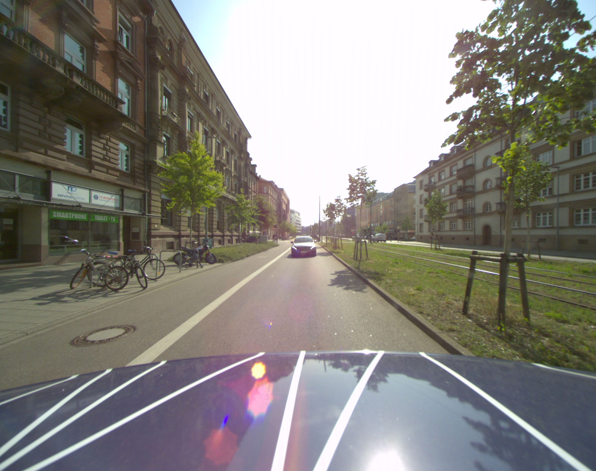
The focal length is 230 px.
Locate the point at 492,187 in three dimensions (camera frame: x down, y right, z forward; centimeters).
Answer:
(-653, 2633, 3067)

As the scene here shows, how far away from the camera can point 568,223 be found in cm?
2134

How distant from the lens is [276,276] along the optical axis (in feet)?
31.0

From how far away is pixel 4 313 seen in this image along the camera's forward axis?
5.06 m

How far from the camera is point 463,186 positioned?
36689mm

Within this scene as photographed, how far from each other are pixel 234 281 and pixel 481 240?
37.4 m

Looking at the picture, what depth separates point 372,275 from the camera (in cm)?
1015

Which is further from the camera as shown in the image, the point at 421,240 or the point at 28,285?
the point at 421,240

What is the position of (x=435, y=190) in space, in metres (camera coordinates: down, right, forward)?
(-8.86, 27.11, 44.98)

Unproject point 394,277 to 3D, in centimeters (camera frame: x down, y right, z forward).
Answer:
(187, 431, 1024)

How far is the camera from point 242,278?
9.06 m

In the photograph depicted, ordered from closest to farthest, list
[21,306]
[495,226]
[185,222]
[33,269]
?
[21,306] < [33,269] < [185,222] < [495,226]

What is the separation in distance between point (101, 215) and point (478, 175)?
42593 mm

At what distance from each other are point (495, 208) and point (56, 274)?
136 ft

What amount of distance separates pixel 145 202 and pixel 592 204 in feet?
117

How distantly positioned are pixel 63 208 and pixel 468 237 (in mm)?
44269

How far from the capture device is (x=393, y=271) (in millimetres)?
11277

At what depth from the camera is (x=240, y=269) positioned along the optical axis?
1142 cm

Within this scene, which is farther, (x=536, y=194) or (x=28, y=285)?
(x=536, y=194)

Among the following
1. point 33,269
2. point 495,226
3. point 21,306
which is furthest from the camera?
point 495,226

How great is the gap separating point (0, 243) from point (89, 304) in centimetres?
729

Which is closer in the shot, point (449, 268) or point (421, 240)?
point (449, 268)

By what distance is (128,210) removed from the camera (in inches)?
622
